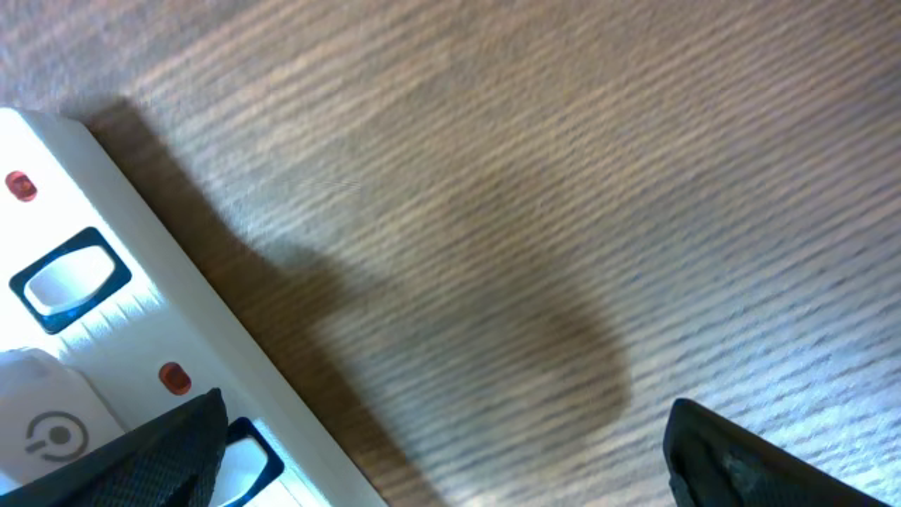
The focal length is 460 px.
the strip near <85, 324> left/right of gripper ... left
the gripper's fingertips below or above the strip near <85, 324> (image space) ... below
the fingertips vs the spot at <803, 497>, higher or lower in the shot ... higher
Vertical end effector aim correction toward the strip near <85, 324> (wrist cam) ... up
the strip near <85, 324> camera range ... 0.10 m
